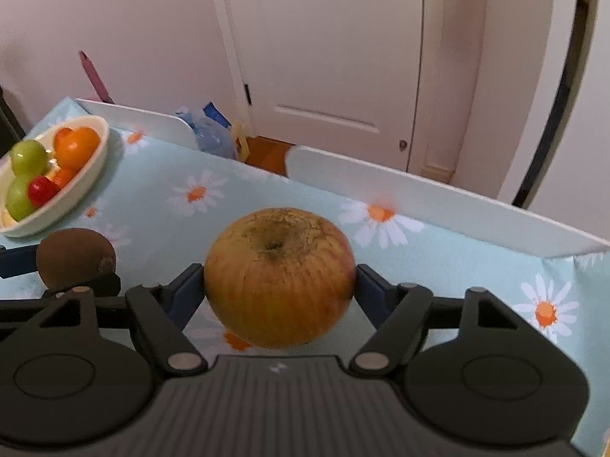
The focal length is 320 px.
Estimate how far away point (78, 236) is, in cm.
16.4
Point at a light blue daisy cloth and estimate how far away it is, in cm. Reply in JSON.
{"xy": [162, 199], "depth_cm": 26.7}
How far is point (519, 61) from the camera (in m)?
0.223
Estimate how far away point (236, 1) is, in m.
1.086
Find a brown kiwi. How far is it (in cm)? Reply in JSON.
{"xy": [72, 255], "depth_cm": 15.3}
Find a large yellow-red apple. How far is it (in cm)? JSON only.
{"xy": [281, 269], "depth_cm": 11.0}
